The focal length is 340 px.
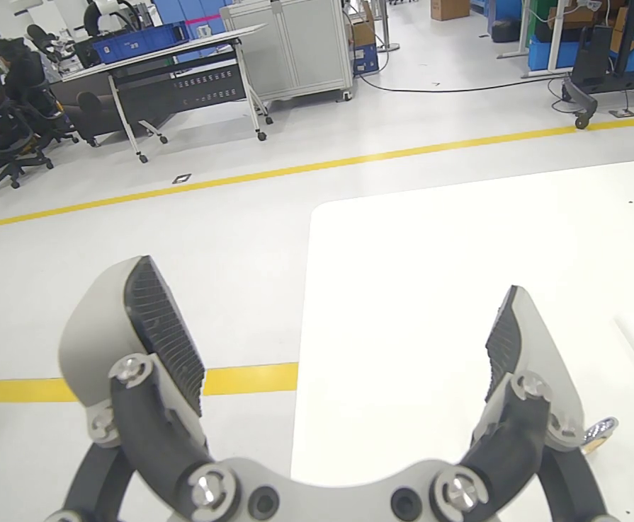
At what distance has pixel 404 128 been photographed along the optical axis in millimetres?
2374

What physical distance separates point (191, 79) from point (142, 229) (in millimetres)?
1376

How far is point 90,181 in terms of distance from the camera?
2.906 metres

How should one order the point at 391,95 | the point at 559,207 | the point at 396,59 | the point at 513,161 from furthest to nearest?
the point at 396,59
the point at 391,95
the point at 513,161
the point at 559,207

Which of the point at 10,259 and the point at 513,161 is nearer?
the point at 513,161

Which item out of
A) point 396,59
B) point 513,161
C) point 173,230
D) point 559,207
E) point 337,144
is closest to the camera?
point 559,207

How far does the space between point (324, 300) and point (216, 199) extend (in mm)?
1953

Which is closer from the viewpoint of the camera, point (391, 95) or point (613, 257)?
point (613, 257)

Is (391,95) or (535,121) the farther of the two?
(391,95)

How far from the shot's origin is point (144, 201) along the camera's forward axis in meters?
2.372

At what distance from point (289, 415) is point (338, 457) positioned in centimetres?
85.5

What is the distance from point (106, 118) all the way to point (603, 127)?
4.029 meters

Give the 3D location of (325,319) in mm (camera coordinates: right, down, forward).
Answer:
(9, 62, 362)

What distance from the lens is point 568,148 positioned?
1.775 metres

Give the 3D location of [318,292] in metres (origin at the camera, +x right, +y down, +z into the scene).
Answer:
(0.002, 0.036, 0.392)

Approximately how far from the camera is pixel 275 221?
1854mm

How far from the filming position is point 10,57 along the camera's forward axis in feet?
11.429

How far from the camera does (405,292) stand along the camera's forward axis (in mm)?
365

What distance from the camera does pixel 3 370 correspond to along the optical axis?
4.862 ft

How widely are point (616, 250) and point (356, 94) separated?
3.126m

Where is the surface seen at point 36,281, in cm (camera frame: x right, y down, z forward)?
(-158.4, 11.7, 193.5)

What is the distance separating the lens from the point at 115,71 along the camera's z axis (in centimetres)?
272.1

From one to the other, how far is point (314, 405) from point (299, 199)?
1735 mm
